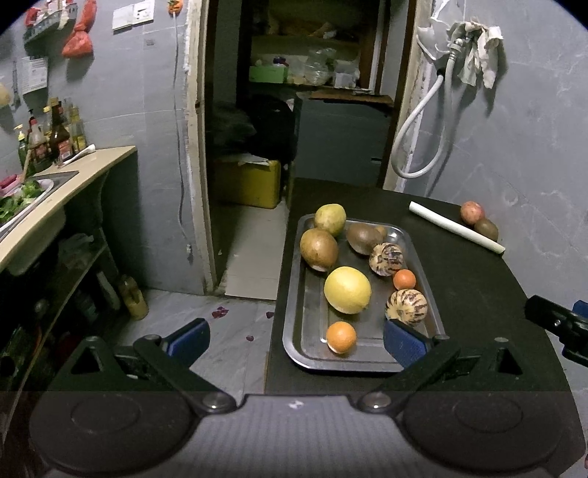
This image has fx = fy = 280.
[request] Please report the distance between the lens and point (171, 424). Give it in centimeters. No need to be exact. Say it as you would aloud.
[reply] five centimetres
[request] distance from camera to point (248, 160)? Give it in centimeters. No need to be exact. Say it as you would aloud.
[reply] one hundred seventy-three centimetres
[request] 23 centimetres: is point (449, 270) farther than that from the camera? (Y/N)
[reply] Y
[request] How much is the distance from point (196, 441) to point (288, 287)? Give it in centimeters. No need to be exact. Say it as you would aloud.
[reply] thirty-three centimetres
[request] From the camera, how far is point (292, 302)? Give it in centimeters. No need to be exact. Say it as you would aloud.
[reply] thirty-four centimetres
